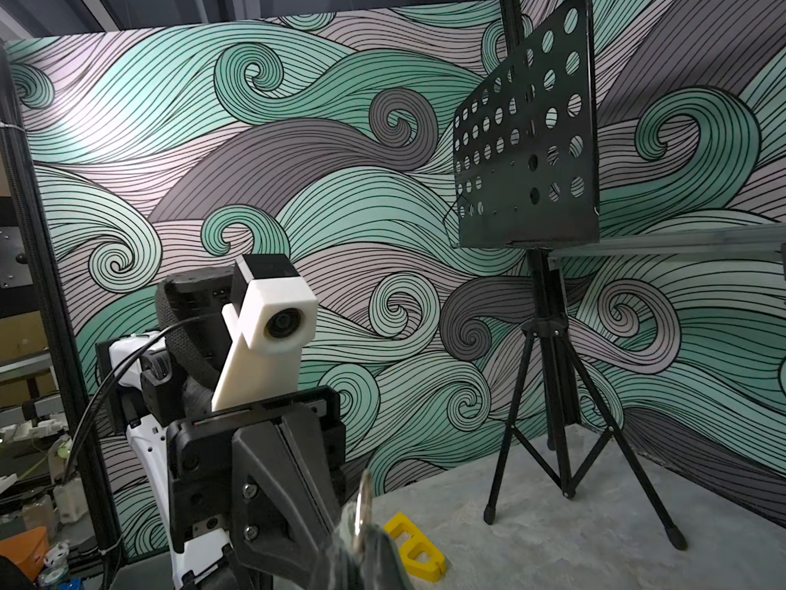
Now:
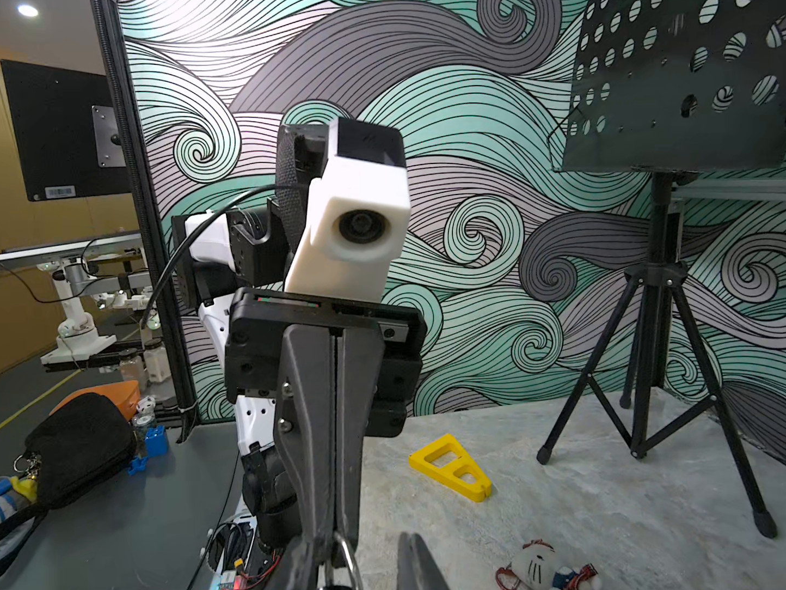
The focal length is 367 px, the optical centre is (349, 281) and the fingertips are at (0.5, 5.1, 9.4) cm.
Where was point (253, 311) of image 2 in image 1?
[197, 432]
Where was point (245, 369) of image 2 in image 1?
[195, 499]
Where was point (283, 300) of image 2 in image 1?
[217, 417]
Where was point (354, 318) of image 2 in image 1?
[283, 408]
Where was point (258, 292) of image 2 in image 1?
[193, 419]
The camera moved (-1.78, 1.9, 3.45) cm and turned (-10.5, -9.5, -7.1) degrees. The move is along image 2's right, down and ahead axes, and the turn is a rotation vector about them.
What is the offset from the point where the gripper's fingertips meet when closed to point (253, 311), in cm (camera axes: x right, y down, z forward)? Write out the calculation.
Match in image 1: (197, 432)
Lens distortion: small, but non-square pixels can throw off triangulation
Estimated depth ≈ 17.1 cm
Right of the camera = (x − centre x) × depth / focal length = (253 − 349) × 17.1 / 367 = -4.5 cm
Down from the camera = (y − centre y) × depth / focal length = (311 − 281) × 17.1 / 367 = 1.4 cm
From the fingertips = (right, down, depth) − fingertips = (-4.5, 1.4, 17.1) − (0.5, 5.1, 9.4) = (-5.0, -3.7, 7.7) cm
If I closed now, would that point be between the fingertips? no
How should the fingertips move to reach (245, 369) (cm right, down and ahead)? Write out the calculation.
Match in image 1: (195, 499)
Lens distortion: small, but non-square pixels can throw off triangulation
Estimated depth ≈ 18.8 cm
Right of the camera ≈ -5.4 cm
Down from the camera ≈ 4.2 cm
From the fingertips = (right, down, depth) − fingertips = (-5.4, 4.2, 18.8) − (0.5, 5.1, 9.4) = (-5.9, -0.9, 9.4) cm
If I closed now, would that point be between the fingertips? no
